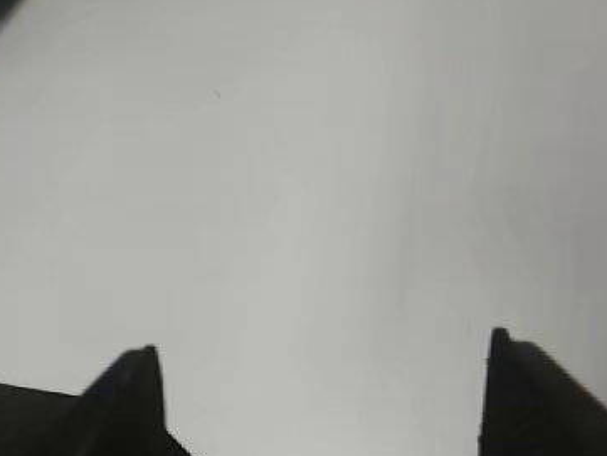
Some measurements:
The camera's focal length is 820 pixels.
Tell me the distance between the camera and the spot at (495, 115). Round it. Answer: 36 centimeters
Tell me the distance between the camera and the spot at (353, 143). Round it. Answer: 37 centimeters
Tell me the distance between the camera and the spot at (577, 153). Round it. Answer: 35 centimeters
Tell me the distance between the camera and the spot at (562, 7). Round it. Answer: 36 centimeters
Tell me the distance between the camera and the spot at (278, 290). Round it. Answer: 36 centimeters
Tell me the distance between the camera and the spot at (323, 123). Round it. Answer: 37 centimeters
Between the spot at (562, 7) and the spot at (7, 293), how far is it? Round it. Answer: 28 centimeters
